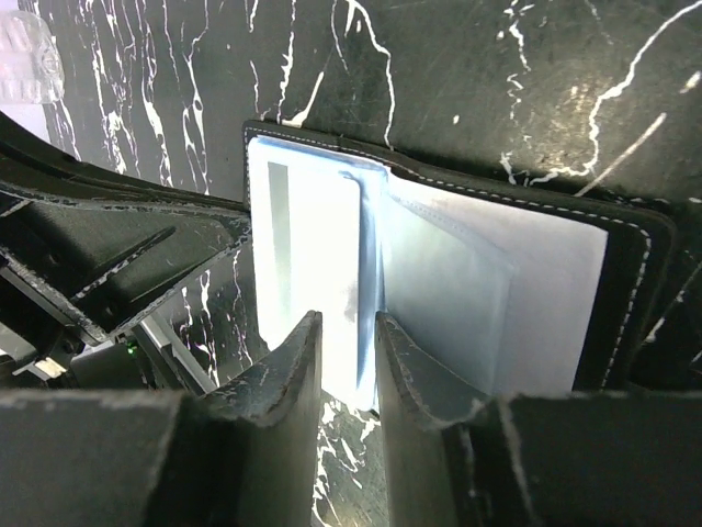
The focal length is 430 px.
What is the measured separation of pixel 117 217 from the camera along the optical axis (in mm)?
172

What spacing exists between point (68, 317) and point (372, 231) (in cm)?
13.1

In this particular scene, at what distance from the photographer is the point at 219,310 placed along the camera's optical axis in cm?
26.9

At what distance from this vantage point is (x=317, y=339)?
0.128 m

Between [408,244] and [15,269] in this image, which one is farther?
[15,269]

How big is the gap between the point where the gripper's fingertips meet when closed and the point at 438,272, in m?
0.042

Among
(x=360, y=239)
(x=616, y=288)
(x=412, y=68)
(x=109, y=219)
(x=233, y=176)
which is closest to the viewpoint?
(x=616, y=288)

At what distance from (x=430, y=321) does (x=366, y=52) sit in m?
0.082

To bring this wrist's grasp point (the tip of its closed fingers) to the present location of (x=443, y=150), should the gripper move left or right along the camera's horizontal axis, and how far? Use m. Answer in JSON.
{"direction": "right", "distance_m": 0.026}

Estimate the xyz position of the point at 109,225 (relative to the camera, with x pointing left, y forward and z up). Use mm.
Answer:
(99, 172, 17)

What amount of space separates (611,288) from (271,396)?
0.234 ft

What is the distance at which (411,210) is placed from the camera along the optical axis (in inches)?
4.78

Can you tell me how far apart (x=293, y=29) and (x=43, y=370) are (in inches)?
6.23

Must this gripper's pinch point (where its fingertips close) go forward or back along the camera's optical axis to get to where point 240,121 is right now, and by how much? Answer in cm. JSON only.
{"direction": "forward", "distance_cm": 4.0}

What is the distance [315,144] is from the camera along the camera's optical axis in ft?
0.492

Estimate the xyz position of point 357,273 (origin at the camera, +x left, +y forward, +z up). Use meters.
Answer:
(-0.001, 0.147, -0.002)

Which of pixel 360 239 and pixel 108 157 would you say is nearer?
pixel 360 239

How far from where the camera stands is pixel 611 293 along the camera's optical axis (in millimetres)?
88

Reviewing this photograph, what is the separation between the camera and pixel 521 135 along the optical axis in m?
0.102

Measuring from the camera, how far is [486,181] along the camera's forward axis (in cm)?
10.8

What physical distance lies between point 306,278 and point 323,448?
0.344ft

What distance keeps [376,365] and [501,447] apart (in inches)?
4.55

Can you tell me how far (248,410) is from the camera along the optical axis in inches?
2.74

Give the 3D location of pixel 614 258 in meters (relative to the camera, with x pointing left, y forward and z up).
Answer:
(-0.052, 0.086, 0.002)

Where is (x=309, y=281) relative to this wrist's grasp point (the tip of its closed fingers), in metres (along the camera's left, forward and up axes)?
(0.016, 0.017, 0.014)

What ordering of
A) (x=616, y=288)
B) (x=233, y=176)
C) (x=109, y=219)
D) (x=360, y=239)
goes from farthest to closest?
(x=233, y=176), (x=109, y=219), (x=360, y=239), (x=616, y=288)

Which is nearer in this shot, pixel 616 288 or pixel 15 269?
pixel 616 288
